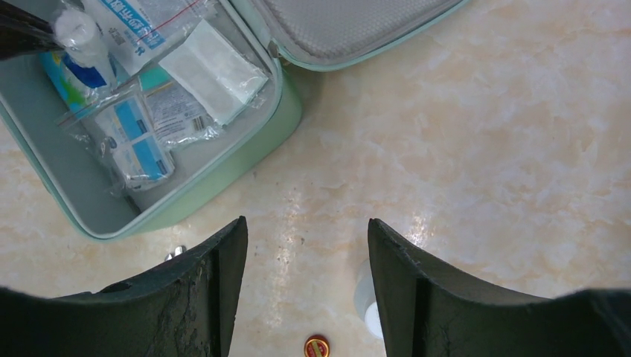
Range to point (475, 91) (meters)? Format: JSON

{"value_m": 0.307}

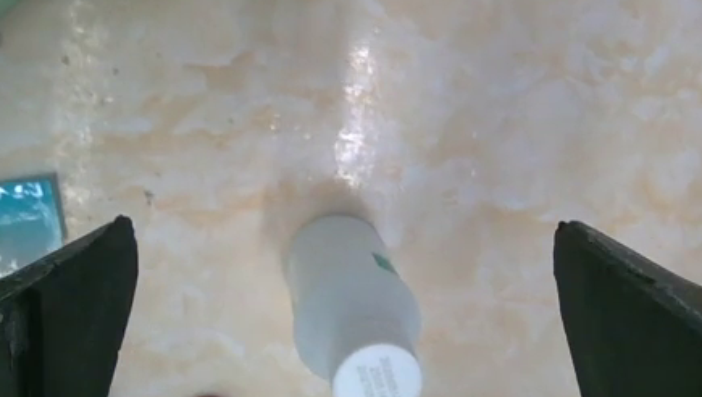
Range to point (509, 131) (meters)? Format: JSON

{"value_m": 0.310}

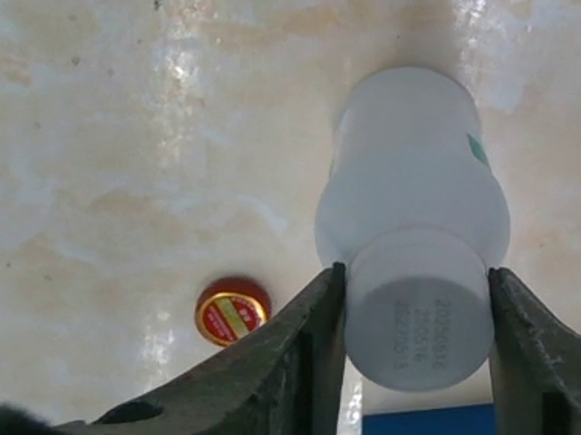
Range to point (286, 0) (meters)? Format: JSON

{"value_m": 0.193}

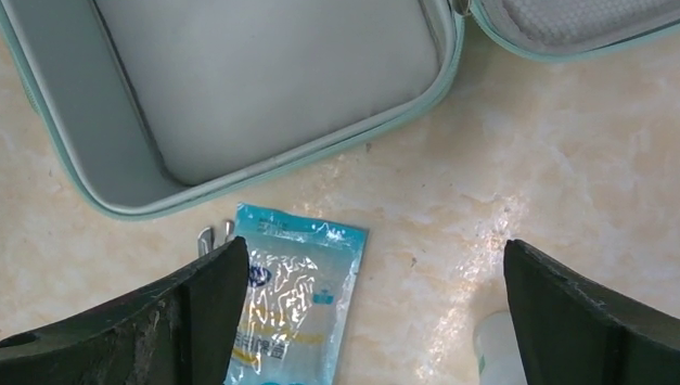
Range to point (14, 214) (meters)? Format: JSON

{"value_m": 0.383}

